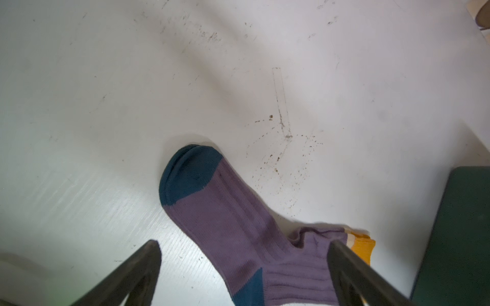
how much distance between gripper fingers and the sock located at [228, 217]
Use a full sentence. Distance from the claw tips to the sock located at [228, 217] is estimated at 9.7 cm.
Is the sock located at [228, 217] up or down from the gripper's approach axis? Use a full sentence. For pointing at the sock located at [228, 217], the required vertical shift in the gripper frame is down.
